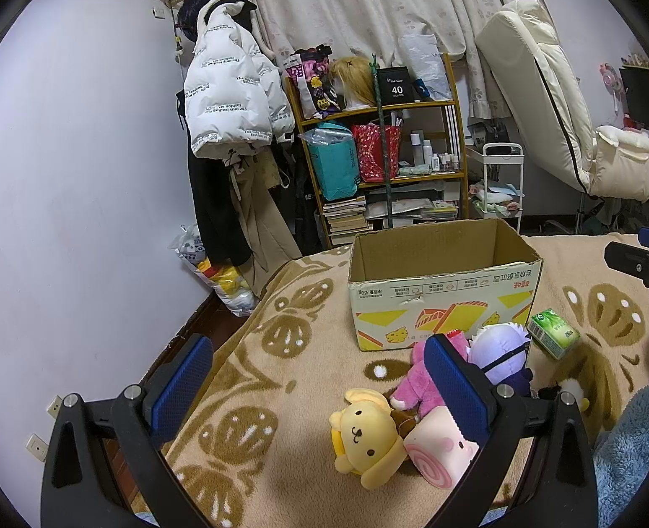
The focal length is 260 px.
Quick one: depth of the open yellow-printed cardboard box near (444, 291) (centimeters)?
26.3 cm.
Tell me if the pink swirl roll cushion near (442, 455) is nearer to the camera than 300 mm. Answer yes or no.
Yes.
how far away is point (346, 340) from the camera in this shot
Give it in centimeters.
36.6 cm.
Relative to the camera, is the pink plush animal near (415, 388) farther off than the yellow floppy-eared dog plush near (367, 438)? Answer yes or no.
Yes.
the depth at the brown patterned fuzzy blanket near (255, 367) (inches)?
14.5 in.
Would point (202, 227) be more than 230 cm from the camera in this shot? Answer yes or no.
No.
